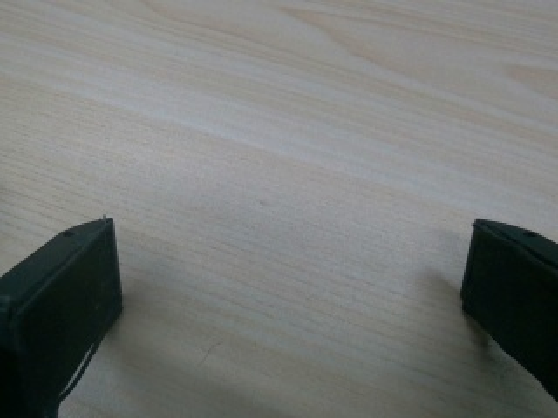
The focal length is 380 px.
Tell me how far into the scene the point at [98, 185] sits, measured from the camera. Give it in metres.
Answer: Approx. 0.112 metres.
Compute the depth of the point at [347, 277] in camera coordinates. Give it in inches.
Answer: Approx. 4.1 inches.
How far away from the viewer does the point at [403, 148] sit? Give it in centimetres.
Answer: Approx. 12.4 centimetres.
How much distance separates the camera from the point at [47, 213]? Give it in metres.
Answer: Approx. 0.107 metres.
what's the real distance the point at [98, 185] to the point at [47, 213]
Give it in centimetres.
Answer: Approx. 1.6 centimetres.
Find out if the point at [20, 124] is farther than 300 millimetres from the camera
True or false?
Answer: False.
